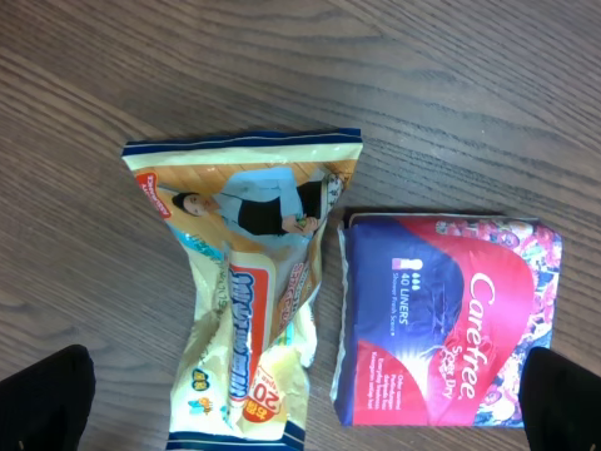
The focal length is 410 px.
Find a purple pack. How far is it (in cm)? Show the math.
Pixel: (448, 318)
Edge pixels: (443, 425), (449, 215)
Apparent size = sqrt((449 - 443)**2 + (425 - 215)**2) = 210 px
Real size ~ 12.8 cm
Distance = focal length * real size / apparent size = 410 * 12.8 / 210 = 25.0 cm
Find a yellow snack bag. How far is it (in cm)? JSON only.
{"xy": [249, 288], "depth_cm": 21.0}
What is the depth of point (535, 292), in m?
0.229
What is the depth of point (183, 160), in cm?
22.5
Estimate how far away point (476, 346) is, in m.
0.234
